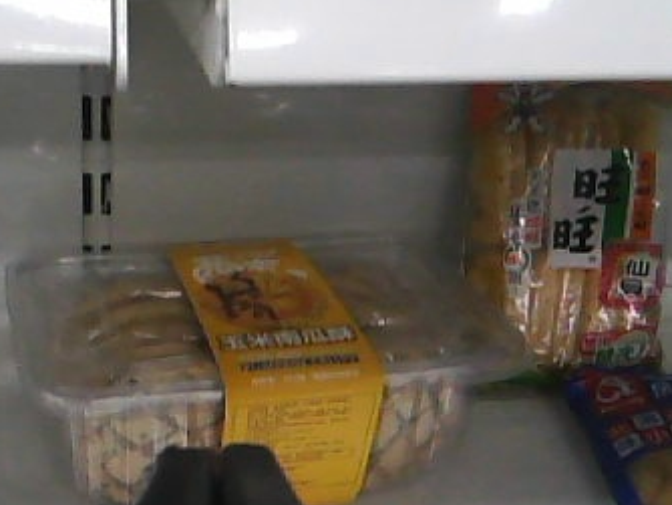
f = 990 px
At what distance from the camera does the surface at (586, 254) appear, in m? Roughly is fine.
Roughly 0.60 m from the viewpoint.

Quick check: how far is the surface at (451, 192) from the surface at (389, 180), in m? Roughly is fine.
~0.04 m

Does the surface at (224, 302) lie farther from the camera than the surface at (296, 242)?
no

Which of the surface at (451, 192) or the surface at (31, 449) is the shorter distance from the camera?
the surface at (31, 449)

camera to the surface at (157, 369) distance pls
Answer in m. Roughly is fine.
It's about 0.43 m away.

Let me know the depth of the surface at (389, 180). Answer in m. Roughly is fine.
The surface at (389, 180) sits about 0.64 m away.

